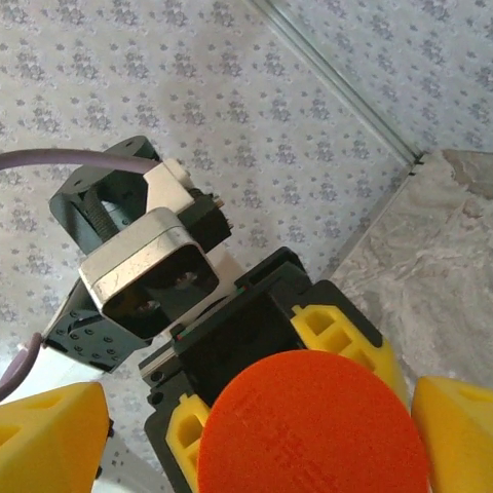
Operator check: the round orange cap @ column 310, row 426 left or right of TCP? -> right
